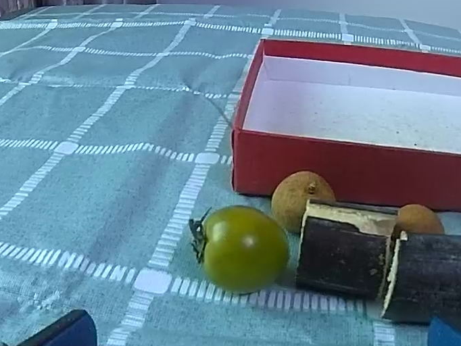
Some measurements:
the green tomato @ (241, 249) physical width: 1.3 in
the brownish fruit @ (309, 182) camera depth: 8.6 in
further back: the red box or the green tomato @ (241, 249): the red box
